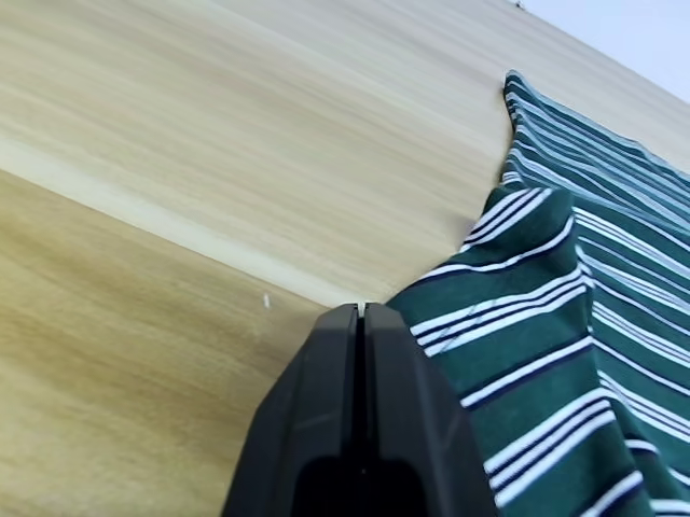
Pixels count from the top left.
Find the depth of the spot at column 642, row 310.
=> 14.9 centimeters
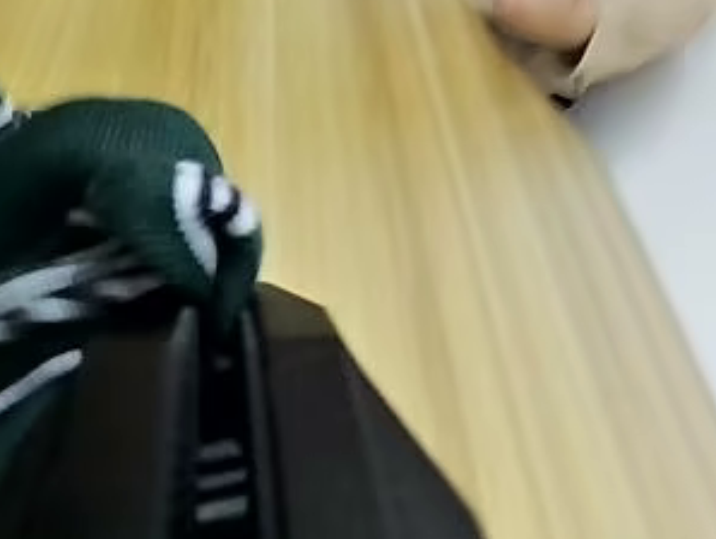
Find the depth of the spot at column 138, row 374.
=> 7.0 centimeters
